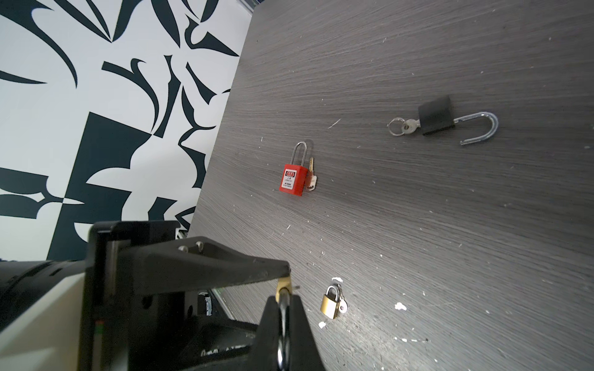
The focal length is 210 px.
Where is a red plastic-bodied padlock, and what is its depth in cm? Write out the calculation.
Position in the image: (295, 173)
Endpoints: (285, 164), (308, 170)
Apparent span = √((308 − 285)² + (170 − 164)²) = 24 px
Physical span ≈ 4.0 cm
Distance from the camera = focal length × physical span / apparent span = 210 × 4.0 / 24 = 35.0 cm
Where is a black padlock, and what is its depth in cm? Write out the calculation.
Position in the image: (436, 117)
Endpoints: (431, 101), (439, 130)
Apparent span = √((439 − 431)² + (130 − 101)²) = 30 px
Physical span ≈ 3.3 cm
Distance from the camera = focal length × physical span / apparent span = 210 × 3.3 / 30 = 23.1 cm
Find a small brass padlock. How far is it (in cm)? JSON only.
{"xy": [329, 308], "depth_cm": 26.5}
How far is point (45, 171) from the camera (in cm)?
48.4
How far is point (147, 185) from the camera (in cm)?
62.1
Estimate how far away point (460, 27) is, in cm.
23.3
